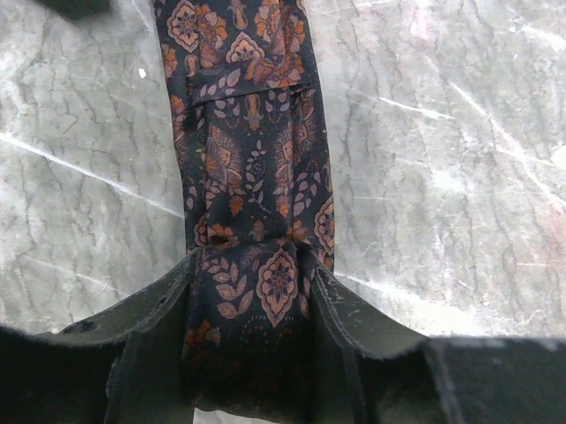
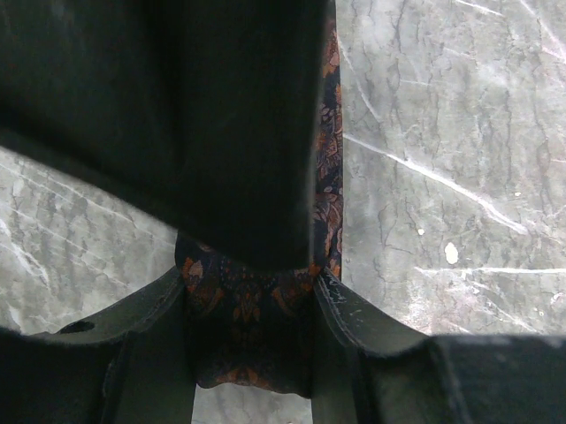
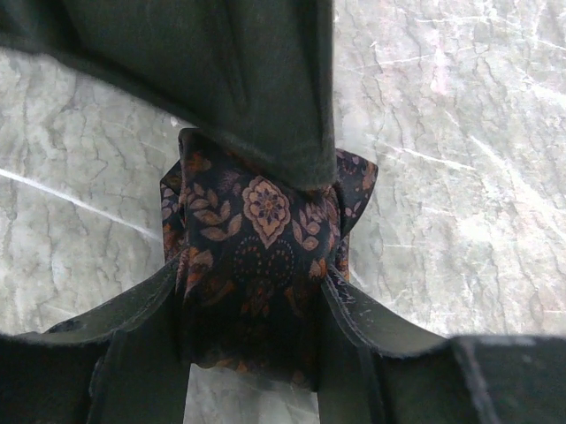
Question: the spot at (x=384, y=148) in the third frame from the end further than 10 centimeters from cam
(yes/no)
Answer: Yes.

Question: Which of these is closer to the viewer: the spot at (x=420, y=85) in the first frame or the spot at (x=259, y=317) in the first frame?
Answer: The spot at (x=259, y=317) in the first frame.

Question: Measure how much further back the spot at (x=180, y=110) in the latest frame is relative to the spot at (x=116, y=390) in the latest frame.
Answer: Around 2.9 centimeters.

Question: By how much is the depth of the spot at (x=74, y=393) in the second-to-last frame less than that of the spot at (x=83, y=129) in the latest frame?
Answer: 11.5 centimeters.

